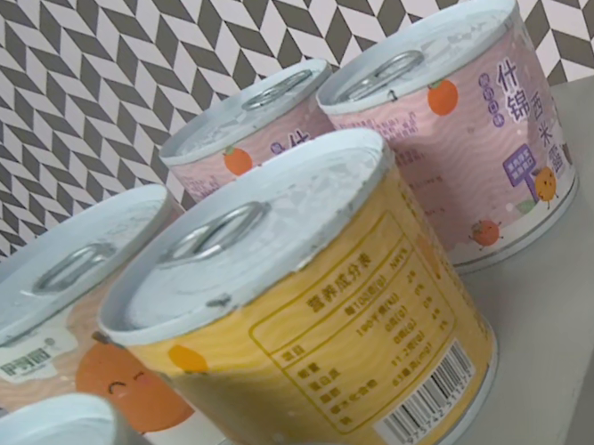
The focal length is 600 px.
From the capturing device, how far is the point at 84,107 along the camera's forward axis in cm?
71.2

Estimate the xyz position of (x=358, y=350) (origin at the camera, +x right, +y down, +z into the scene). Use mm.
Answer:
(12, 26, 138)

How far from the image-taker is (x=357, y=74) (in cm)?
23.4

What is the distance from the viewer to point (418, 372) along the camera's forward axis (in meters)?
0.143

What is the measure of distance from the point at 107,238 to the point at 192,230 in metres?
0.047

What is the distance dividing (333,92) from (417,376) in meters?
0.116

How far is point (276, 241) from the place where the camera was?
0.141 meters

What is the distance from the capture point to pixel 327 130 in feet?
0.859

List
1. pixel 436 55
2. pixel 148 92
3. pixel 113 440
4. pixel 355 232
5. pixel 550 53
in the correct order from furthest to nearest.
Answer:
pixel 148 92
pixel 550 53
pixel 436 55
pixel 355 232
pixel 113 440

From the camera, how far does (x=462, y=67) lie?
189 millimetres

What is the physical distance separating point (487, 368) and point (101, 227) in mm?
135

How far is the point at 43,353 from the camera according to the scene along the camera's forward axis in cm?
19.7

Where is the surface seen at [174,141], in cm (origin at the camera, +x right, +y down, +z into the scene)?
(-4.4, -2.8, 30.2)

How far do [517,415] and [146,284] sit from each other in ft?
0.305

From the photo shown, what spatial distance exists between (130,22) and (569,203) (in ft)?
1.575

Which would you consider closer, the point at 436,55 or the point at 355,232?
the point at 355,232

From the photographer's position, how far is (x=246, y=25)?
559 mm

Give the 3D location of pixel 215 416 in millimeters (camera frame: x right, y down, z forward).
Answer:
(-19, 43, 155)

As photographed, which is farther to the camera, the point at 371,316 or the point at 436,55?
the point at 436,55

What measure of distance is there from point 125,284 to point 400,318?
0.069 metres

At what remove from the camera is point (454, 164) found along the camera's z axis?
0.198m

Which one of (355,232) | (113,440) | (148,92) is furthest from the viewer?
(148,92)

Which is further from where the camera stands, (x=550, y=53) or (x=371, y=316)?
(x=550, y=53)
